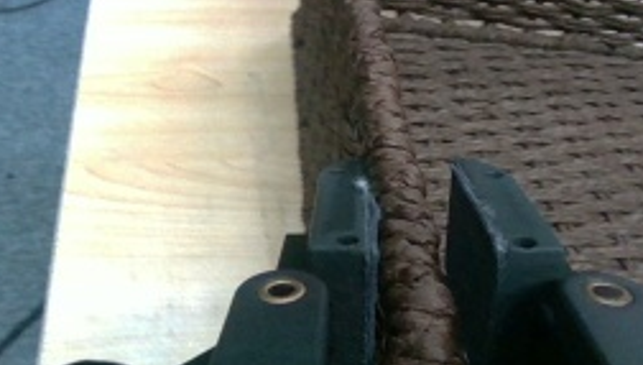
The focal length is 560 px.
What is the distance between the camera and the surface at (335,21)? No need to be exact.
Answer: 166 mm
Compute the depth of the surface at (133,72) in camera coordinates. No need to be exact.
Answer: 270 mm
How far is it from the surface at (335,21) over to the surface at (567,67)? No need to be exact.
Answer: 178 mm
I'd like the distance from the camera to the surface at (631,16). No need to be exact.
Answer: 290 mm
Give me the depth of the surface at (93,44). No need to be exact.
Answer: 282 mm
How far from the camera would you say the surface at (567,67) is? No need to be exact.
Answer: 289 mm
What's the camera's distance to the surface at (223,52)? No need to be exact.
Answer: 286 mm
